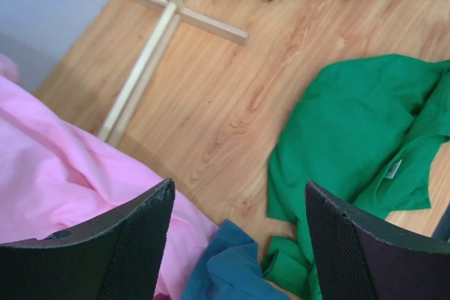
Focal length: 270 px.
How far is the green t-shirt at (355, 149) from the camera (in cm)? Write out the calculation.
Physical span ≈ 25.3 cm
Edges: (291, 114), (427, 190)
Apparent span = √((427 - 291)² + (190 - 114)²) = 156 px
Depth = focal length · physical span / apparent span = 270 · 25.3 / 156 = 43.8 cm
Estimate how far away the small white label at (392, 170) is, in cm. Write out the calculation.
Physical span ≈ 3.1 cm
Edges: (388, 178), (398, 160)
Apparent span = √((398 - 388)² + (178 - 160)²) = 21 px
Depth = focal length · physical span / apparent span = 270 · 3.1 / 21 = 39.9 cm
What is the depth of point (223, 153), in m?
0.460
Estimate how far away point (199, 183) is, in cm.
45.2
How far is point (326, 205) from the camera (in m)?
0.112
